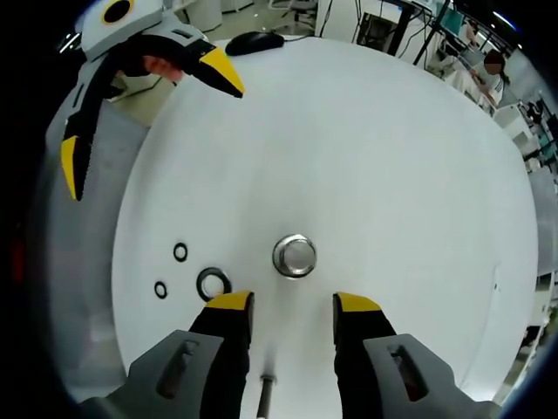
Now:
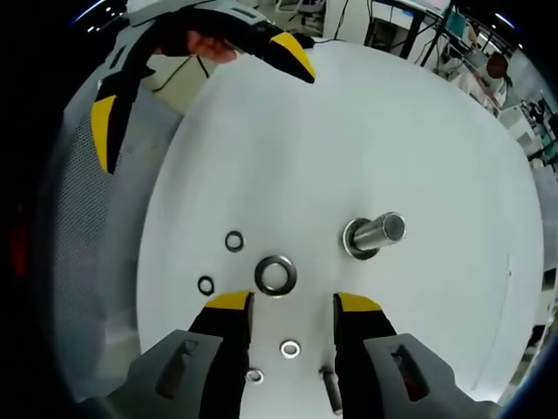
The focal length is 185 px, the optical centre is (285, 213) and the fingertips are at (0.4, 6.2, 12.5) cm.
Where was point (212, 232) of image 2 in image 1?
[165, 243]
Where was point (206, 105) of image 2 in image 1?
[169, 118]
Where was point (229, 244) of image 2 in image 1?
[177, 254]
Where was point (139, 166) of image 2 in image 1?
[111, 177]
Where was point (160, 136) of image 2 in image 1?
[128, 149]
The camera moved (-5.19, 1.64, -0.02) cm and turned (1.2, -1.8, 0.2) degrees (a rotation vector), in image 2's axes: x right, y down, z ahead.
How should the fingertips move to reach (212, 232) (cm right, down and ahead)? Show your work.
Match in image 1: (165, 243)
Lens distortion: too large to triangulate
Depth by eye ~ 16.4 cm
Right of the camera ~ -6.9 cm
Down from the camera ~ 1.8 cm
From the fingertips = (right, down, depth) - fingertips = (-6.9, 1.8, 16.4) - (0.4, 6.2, 12.5) = (-7.3, -4.4, 3.9) cm
Between the fingers? no
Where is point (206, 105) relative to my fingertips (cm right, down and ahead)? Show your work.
Match in image 1: (169, 118)
Lens distortion: too large to triangulate
Depth by eye ~ 21.4 cm
Right of the camera ~ -11.4 cm
Down from the camera ~ -15.5 cm
From the fingertips = (right, down, depth) - fingertips = (-11.4, -15.5, 21.4) - (0.4, 6.2, 12.5) = (-11.8, -21.7, 8.9) cm
Between the fingers? no
